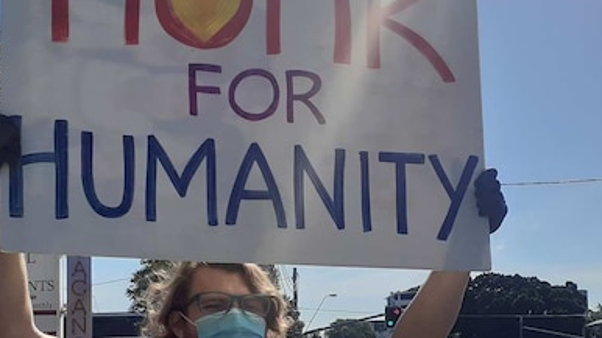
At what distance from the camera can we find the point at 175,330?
304 cm

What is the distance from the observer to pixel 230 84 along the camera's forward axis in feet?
9.89

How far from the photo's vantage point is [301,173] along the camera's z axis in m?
3.01

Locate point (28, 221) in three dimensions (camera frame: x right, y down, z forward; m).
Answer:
(-0.64, 0.13, 2.69)

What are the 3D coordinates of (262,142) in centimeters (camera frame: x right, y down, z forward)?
(-10, -7, 299)

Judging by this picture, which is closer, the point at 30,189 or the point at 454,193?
the point at 30,189

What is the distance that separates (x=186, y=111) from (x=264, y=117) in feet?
0.69

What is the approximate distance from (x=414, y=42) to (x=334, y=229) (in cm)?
64

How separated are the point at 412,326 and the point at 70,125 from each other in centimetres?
108

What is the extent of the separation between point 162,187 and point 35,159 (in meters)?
0.33

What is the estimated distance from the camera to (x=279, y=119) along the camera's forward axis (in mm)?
3027

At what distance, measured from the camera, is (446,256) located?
313cm

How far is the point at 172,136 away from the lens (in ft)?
9.57

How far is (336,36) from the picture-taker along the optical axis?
3.17 meters

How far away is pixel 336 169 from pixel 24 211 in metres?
0.85

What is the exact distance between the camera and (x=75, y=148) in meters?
2.79

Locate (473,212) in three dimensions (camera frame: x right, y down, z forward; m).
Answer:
(0.48, 0.12, 3.18)

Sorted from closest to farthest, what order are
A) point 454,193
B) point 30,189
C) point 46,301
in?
point 30,189
point 454,193
point 46,301

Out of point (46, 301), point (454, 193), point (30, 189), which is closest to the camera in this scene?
point (30, 189)

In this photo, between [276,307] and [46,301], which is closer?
[276,307]

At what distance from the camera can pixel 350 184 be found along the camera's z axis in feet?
10.1

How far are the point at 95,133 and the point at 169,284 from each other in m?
0.54

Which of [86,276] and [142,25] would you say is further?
[86,276]
